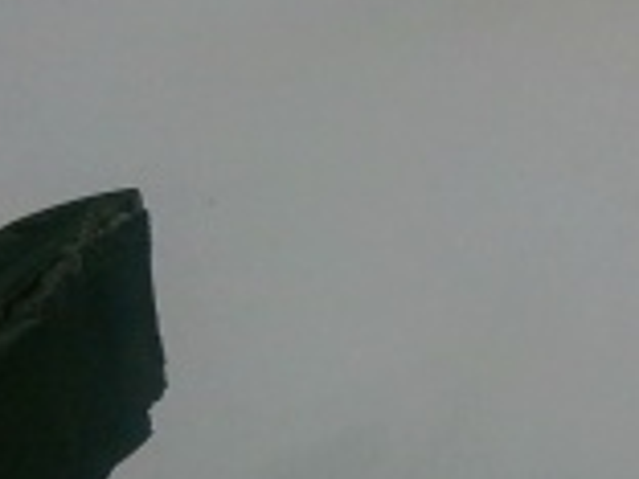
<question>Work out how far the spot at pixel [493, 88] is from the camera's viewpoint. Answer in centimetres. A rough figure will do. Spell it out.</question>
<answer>Twenty-seven centimetres</answer>
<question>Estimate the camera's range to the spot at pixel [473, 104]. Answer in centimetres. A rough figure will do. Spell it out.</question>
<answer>Twenty-six centimetres</answer>
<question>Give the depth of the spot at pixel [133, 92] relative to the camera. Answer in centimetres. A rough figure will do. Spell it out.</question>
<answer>Twenty-nine centimetres</answer>
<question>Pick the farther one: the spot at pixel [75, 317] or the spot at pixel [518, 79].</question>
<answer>The spot at pixel [518, 79]</answer>
